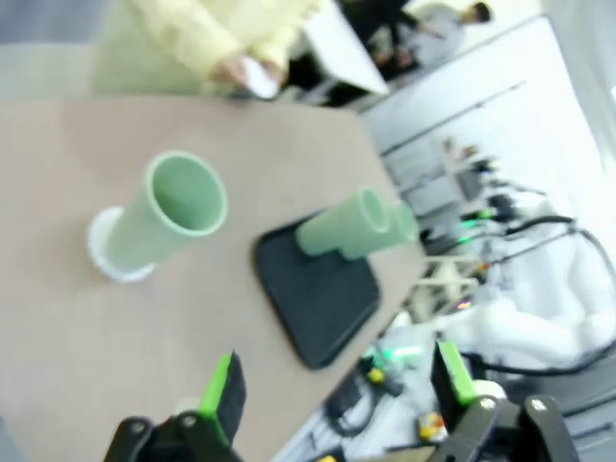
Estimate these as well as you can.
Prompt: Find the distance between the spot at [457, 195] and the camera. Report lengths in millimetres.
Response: Approximately 2137 millimetres.

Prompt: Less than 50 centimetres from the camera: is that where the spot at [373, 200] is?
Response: No

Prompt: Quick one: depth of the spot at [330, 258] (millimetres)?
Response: Somewhere near 740 millimetres.

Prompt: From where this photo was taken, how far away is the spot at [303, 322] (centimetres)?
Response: Estimated at 60.9 centimetres.

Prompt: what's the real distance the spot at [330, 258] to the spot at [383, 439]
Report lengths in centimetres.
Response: They're about 58.5 centimetres apart.

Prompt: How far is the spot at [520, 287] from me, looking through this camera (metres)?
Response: Depth: 2.306 metres.

